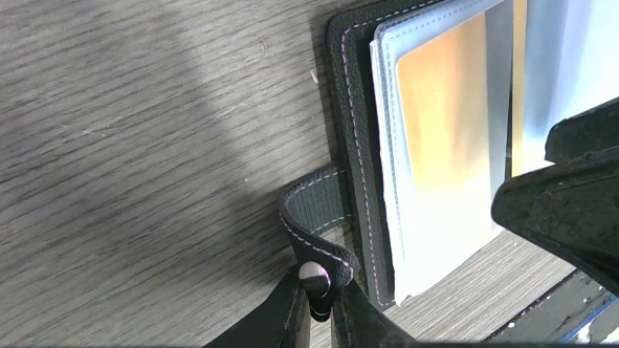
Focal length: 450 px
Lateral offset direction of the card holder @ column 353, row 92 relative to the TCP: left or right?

right

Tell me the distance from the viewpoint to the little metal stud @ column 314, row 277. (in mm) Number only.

124

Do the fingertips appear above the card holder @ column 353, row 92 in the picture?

no

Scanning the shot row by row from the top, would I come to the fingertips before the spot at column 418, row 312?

yes

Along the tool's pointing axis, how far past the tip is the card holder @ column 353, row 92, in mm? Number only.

22

